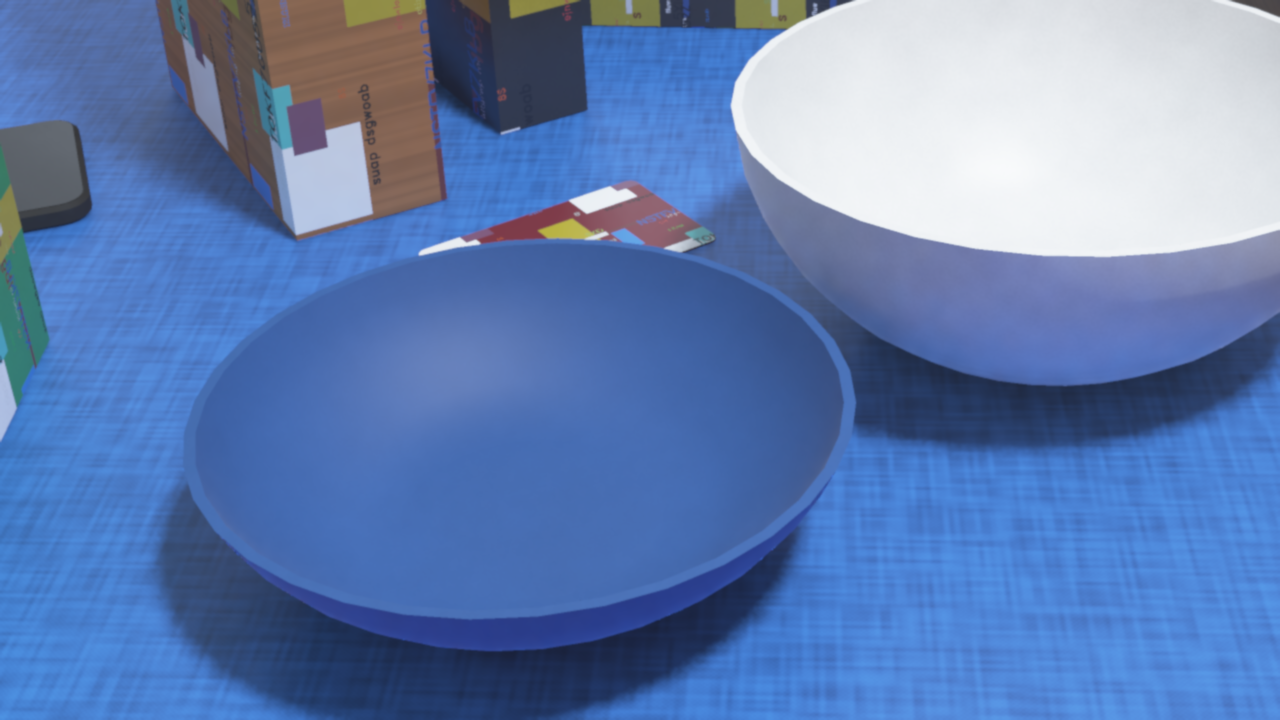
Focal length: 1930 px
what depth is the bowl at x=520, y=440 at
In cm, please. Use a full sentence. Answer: From the viewpoint of this photo, the bowl at x=520, y=440 is 54.5 centimeters away.
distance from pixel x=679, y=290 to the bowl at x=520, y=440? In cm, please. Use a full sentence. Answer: A straight line from pixel x=679, y=290 to the bowl at x=520, y=440 would be 6.3 centimeters long.
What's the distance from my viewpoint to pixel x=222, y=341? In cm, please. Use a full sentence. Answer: The distance from the camera to pixel x=222, y=341 is 60.6 centimeters.
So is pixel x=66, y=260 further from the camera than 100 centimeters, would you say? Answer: no
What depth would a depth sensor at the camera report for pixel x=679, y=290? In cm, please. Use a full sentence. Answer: From the lens, pixel x=679, y=290 is about 55.5 centimeters away.
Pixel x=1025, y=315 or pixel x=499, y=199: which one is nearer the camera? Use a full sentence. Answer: Comparing pixel x=1025, y=315 with pixel x=499, y=199, the nearer to the camera is pixel x=1025, y=315.
